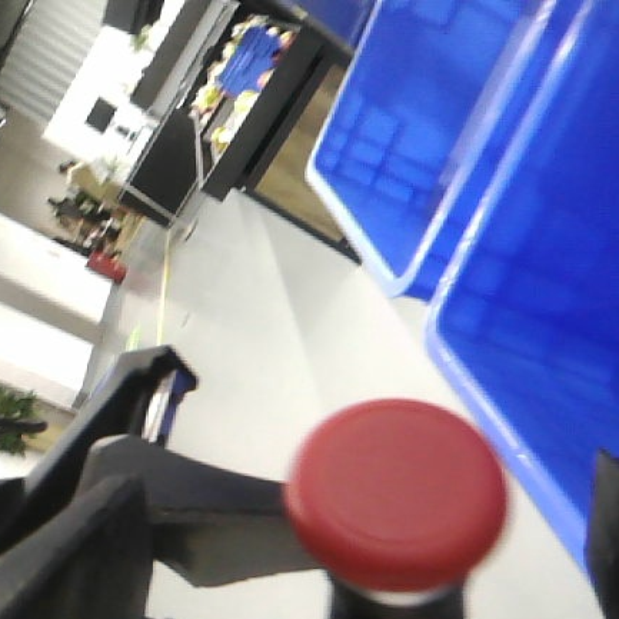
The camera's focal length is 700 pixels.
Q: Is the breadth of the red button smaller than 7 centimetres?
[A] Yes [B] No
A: [A]
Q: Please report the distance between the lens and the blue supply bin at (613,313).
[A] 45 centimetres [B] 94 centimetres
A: [A]
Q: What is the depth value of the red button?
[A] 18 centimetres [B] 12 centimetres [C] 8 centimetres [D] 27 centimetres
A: [B]
